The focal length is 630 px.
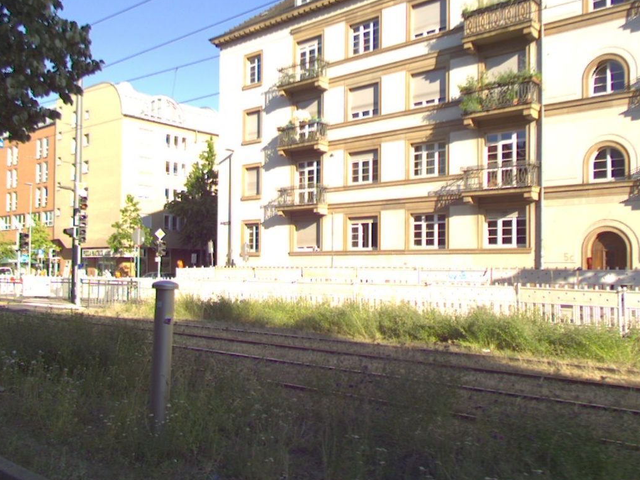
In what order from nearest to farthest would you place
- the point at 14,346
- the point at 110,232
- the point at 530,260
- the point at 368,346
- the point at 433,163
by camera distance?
the point at 14,346, the point at 368,346, the point at 530,260, the point at 433,163, the point at 110,232

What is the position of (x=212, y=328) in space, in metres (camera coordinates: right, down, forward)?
(-2.88, 2.30, 16.66)

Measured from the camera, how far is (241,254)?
34043 mm

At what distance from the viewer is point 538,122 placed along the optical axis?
2534cm

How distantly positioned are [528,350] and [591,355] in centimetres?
102

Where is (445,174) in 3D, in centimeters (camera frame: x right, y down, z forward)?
(550, -280, 2791)

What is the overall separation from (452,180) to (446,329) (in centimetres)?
1597

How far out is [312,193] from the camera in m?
32.9

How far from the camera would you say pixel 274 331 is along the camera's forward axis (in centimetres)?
1579

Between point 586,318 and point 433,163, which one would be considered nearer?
point 586,318

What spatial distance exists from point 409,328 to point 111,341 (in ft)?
22.1

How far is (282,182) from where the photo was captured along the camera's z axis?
34.3 metres

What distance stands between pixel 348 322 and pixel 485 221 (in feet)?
47.0

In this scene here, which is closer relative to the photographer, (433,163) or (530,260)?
(530,260)

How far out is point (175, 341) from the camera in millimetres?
13657

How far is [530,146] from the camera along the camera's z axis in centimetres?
2543

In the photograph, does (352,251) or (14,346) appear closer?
(14,346)

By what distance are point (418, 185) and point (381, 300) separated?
1328 centimetres

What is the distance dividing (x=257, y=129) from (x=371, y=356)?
2626 centimetres

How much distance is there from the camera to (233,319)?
690 inches

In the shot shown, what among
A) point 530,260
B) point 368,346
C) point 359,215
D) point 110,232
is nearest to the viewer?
point 368,346

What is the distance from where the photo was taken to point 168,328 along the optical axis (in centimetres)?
1655

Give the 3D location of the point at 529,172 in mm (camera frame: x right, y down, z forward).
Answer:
(8306, -2586, 25342)
